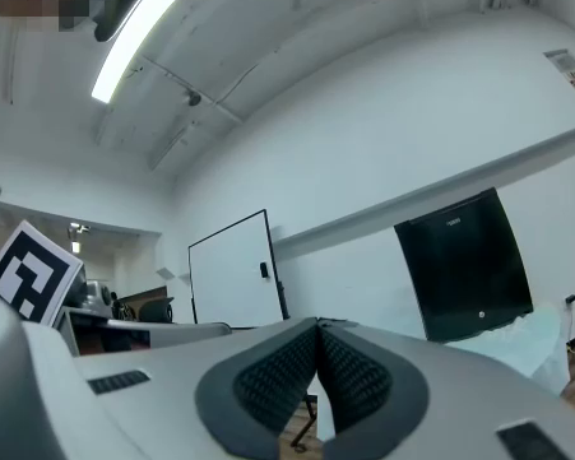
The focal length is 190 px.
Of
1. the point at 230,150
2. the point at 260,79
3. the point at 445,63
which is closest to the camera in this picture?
the point at 445,63

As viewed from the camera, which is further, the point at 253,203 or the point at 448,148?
the point at 253,203

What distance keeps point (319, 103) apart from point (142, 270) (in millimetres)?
4428

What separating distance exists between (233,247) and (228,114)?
1.499m

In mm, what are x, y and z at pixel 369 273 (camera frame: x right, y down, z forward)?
(566, 311, 1259)

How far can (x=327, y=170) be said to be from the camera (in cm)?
139.1

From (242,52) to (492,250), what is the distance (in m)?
2.410

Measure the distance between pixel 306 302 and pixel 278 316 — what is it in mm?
310

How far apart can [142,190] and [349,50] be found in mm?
3176

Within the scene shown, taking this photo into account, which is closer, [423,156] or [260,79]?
[423,156]

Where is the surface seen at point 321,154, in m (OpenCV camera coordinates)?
(0.262, -0.594, 1.434)

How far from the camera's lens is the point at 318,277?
1.486 meters

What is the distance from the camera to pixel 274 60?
58.83 inches

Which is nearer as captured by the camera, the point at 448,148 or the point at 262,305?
the point at 448,148

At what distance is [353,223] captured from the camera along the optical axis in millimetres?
1366

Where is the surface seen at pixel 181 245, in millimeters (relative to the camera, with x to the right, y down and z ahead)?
(-1454, 214, 2538)

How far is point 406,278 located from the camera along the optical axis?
1.105 m

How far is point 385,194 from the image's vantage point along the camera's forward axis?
111.8cm

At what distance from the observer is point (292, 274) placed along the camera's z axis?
1.626m

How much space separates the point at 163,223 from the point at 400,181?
3.036 metres

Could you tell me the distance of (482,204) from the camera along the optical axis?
0.455m

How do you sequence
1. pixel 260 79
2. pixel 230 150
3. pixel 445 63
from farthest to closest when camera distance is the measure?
pixel 230 150, pixel 260 79, pixel 445 63

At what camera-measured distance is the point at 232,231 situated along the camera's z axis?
167.3 cm
